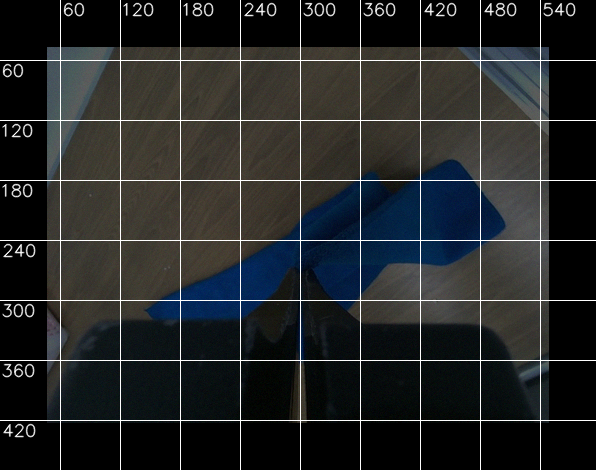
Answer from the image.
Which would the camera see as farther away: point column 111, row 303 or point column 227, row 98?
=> Point column 111, row 303
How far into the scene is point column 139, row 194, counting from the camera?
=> 504 mm
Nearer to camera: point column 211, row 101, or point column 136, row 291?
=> Point column 211, row 101
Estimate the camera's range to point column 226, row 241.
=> 461 mm
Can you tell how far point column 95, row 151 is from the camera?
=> 528 mm
